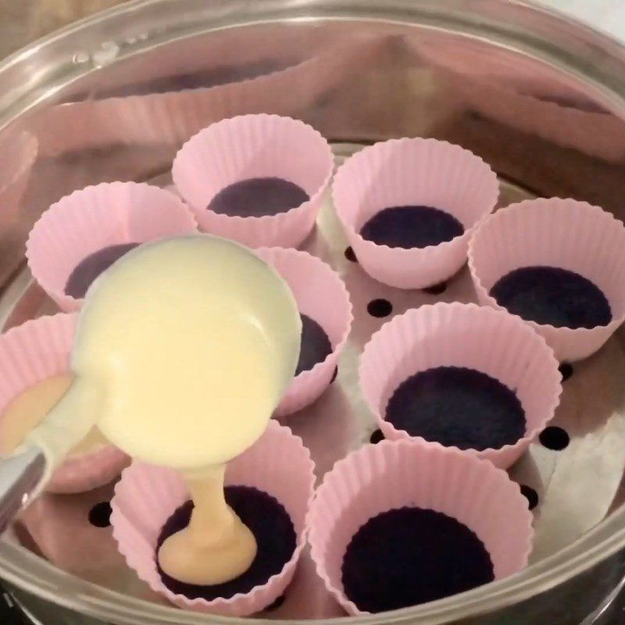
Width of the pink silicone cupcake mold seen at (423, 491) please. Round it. 0.07 meters
